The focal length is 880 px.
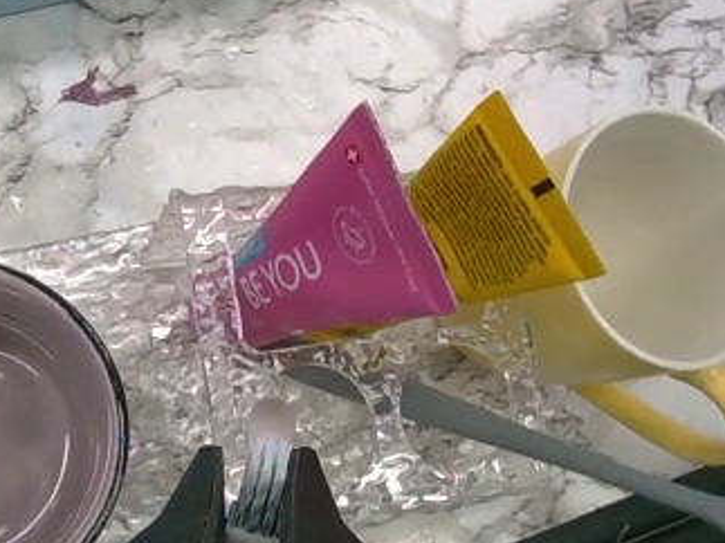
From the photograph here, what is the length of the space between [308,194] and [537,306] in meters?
0.096

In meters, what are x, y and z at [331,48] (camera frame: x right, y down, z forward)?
(-0.013, -0.089, 0.366)

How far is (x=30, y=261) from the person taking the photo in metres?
0.300

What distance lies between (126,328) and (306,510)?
0.212 meters

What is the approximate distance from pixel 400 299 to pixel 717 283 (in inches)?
5.87

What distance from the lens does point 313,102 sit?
35.7 cm

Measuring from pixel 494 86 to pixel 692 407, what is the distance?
16.5 centimetres

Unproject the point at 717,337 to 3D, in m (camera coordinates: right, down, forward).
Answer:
(0.110, 0.021, 0.280)

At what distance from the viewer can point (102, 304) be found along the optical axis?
0.306 m

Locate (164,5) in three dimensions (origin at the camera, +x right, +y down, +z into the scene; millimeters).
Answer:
(-76, -101, 342)

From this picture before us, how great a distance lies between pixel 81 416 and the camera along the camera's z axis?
225 millimetres

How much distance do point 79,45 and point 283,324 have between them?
0.156 metres

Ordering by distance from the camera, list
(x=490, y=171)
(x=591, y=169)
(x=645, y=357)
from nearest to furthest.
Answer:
(x=490, y=171) → (x=645, y=357) → (x=591, y=169)

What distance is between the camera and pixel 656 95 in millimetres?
426

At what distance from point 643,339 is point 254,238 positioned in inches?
5.79

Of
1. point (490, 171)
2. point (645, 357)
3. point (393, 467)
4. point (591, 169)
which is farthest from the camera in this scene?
point (393, 467)

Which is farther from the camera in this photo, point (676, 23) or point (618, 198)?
point (676, 23)

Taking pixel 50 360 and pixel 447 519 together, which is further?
pixel 447 519

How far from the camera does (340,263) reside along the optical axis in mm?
205

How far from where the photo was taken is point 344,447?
1.073ft

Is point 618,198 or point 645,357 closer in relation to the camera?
point 645,357

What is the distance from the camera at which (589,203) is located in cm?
32.5

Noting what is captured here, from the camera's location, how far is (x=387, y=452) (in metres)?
0.333
